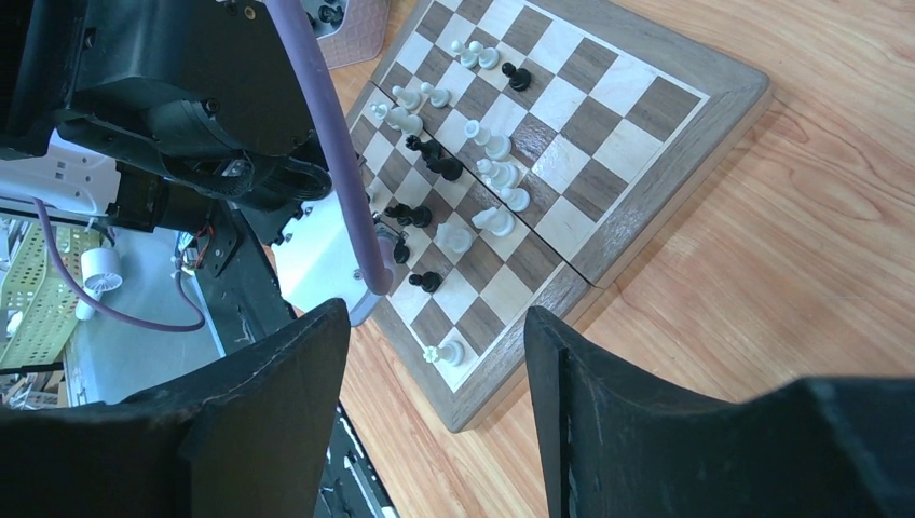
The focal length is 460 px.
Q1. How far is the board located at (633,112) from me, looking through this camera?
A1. 27.8 cm

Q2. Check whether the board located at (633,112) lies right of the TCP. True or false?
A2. True

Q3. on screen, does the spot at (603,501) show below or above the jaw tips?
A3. Below

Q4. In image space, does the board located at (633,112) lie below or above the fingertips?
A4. Above

